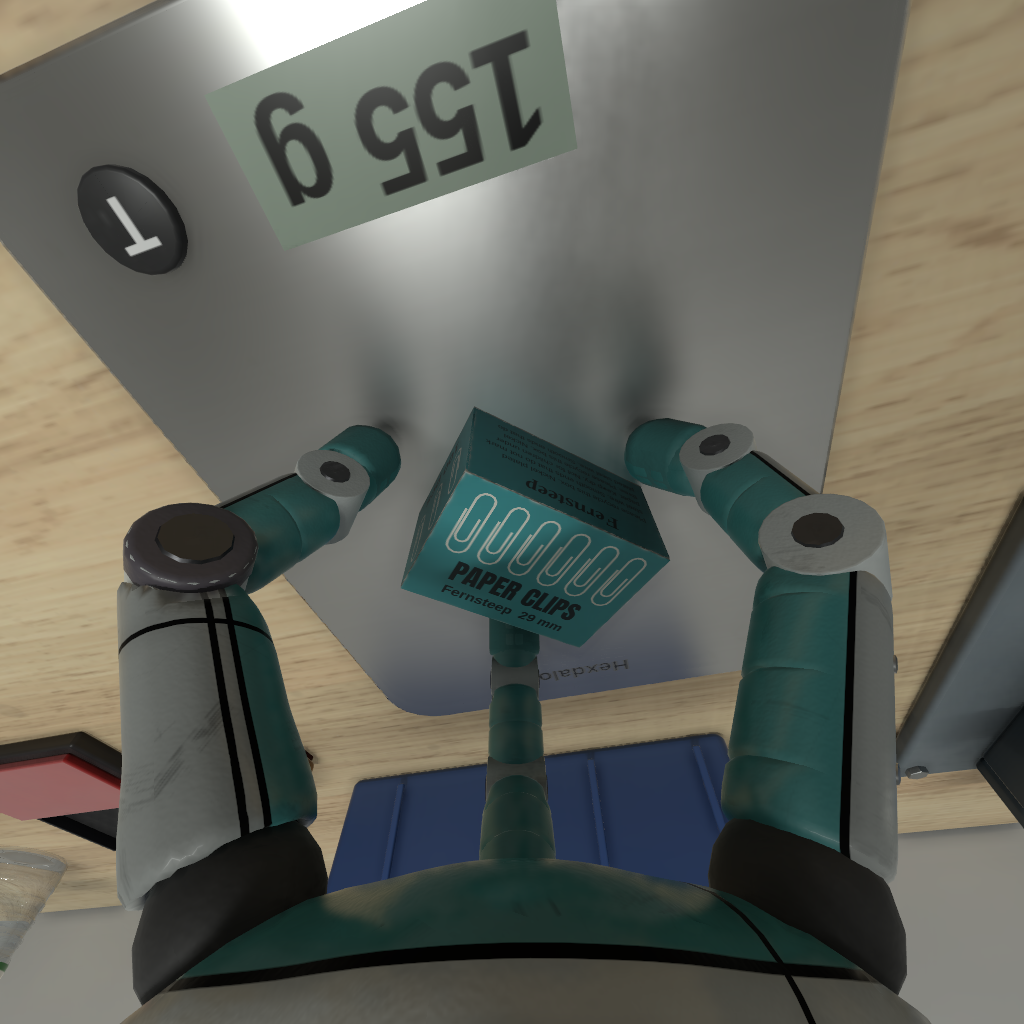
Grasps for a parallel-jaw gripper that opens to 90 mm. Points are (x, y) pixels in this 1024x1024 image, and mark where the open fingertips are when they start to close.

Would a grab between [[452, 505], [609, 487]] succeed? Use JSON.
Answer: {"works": false, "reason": "too_narrow"}

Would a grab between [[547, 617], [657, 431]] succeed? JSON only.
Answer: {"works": true}

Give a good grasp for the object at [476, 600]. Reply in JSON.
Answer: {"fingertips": [[383, 504], [679, 489]]}

